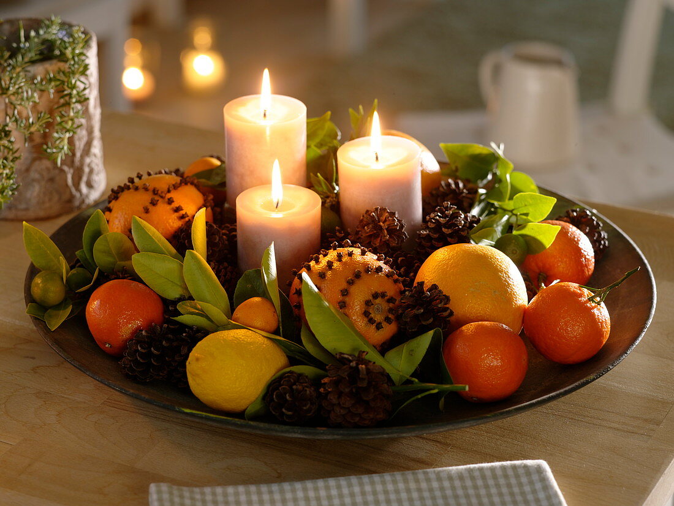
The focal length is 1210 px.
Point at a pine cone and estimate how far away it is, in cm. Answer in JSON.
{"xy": [160, 353], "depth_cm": 86.3}
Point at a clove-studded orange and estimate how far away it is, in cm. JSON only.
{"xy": [355, 290], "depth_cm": 87.5}
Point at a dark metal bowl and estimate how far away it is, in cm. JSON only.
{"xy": [426, 411], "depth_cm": 85.4}
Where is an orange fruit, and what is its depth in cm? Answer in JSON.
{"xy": [477, 284], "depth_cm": 89.0}
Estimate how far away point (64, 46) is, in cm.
113.0
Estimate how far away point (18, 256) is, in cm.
113.6
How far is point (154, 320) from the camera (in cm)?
90.0
